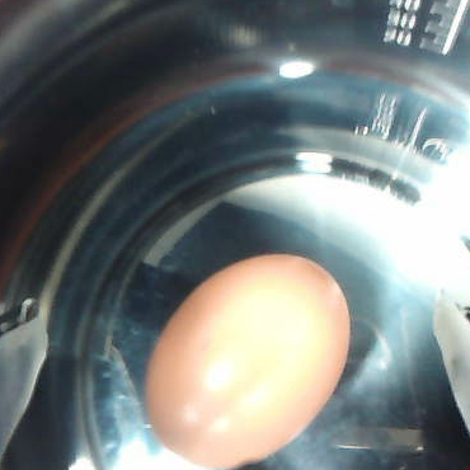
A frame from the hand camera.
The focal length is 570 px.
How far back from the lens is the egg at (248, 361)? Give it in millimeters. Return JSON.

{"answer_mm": 126}

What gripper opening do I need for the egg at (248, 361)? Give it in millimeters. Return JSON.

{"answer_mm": 43}

